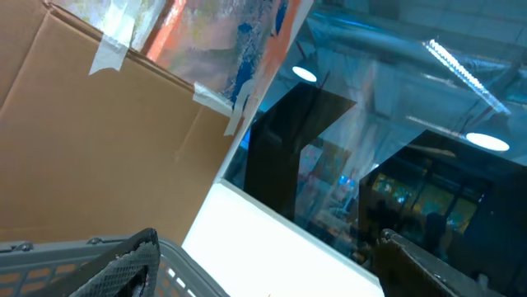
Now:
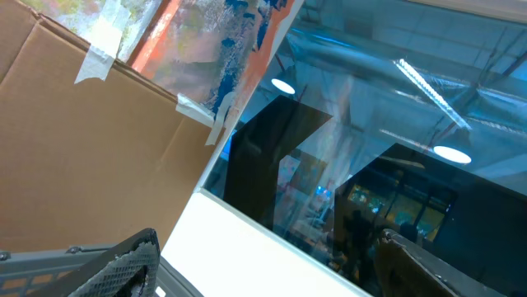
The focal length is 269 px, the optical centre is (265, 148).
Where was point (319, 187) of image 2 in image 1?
[343, 177]
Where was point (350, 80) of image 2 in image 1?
[375, 65]
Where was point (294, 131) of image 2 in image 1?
[315, 119]
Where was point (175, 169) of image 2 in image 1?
[195, 160]
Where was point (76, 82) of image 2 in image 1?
[90, 73]
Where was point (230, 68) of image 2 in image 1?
[247, 55]
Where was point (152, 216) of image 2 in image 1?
[173, 207]
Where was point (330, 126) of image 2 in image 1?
[354, 114]
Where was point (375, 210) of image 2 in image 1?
[400, 200]
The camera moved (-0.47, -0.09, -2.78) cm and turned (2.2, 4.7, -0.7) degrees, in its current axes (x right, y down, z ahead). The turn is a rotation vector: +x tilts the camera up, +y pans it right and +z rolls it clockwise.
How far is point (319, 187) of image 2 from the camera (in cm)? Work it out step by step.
Same point in image 1: (343, 177)
Lens distortion: small
Corrected for the turn = (343, 177) rotated by (-2.2, -4.7, 0.7) degrees = (319, 188)
Disparity in y = 188 − 187 = 1 px, too small to triangulate
Depth by eye ≈ 84.2 cm
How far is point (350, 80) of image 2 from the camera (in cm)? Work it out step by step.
Same point in image 1: (375, 65)
Lens distortion: small
Corrected for the turn = (375, 65) rotated by (-2.2, -4.7, 0.7) degrees = (350, 80)
Disparity in x = 350 − 350 = 0 px, too small to triangulate
Depth by eye ≈ 86.9 cm
